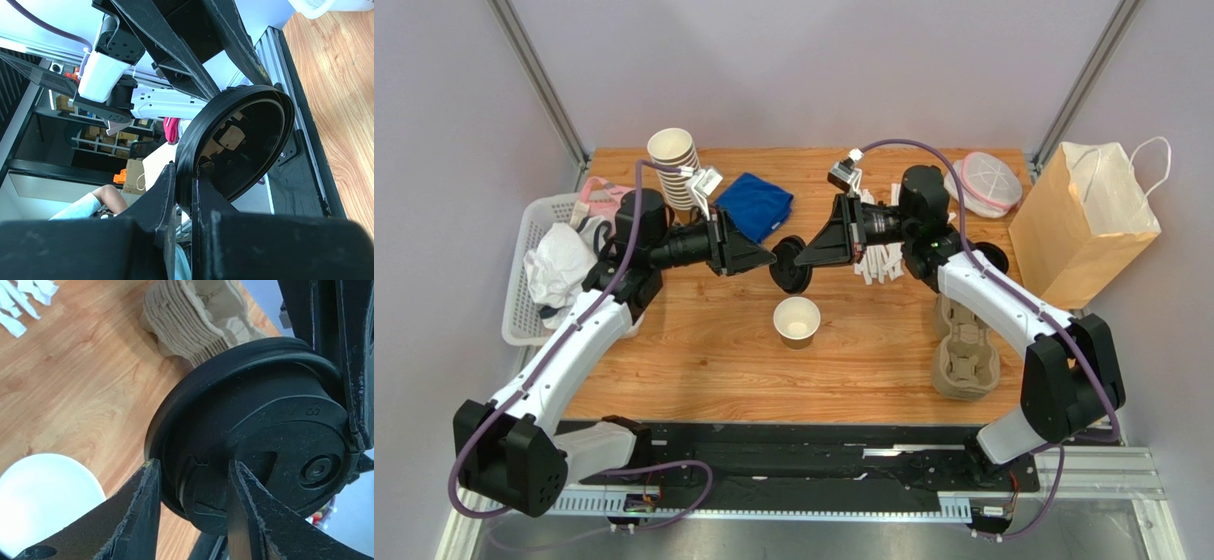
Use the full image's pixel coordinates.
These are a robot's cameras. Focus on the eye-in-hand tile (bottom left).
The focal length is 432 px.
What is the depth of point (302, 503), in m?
0.178
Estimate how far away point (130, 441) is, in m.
0.487
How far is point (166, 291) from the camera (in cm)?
48.7
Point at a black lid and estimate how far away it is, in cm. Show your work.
Location: (274, 434)
Endpoints: (153, 458), (347, 413)
Apparent size = √((347 - 153)² + (458 - 413)²) = 199 px
Actual size ≈ 7.3 cm
Depth = focal length · actual size / apparent size = 432 · 7.3 / 199 = 15.8 cm
